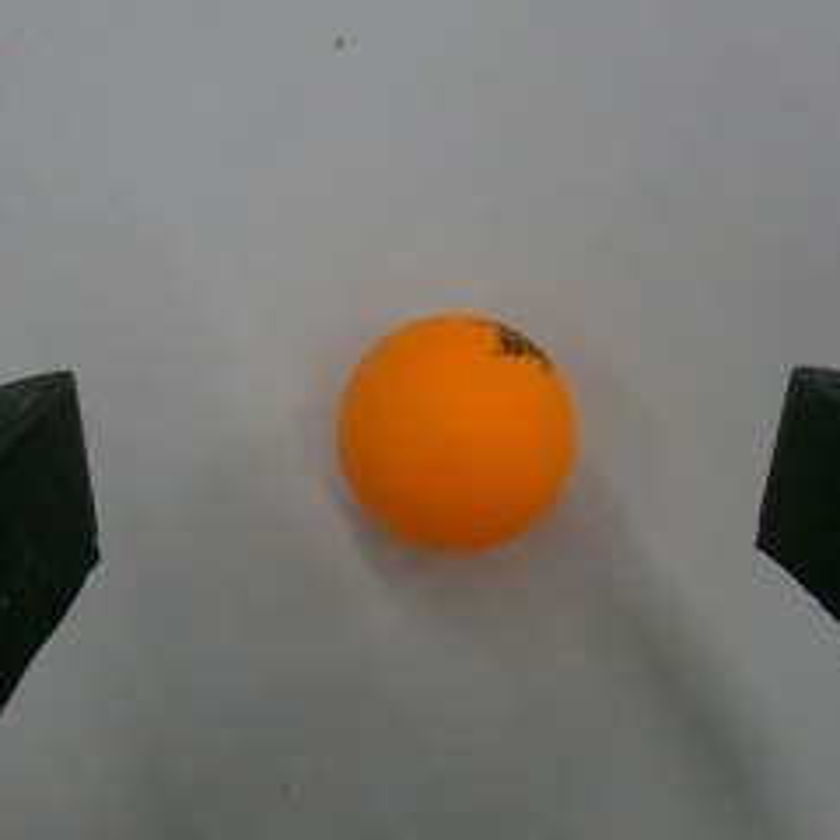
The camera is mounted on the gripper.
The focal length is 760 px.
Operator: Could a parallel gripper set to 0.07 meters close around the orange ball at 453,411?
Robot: yes
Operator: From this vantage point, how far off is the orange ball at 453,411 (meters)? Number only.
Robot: 0.116
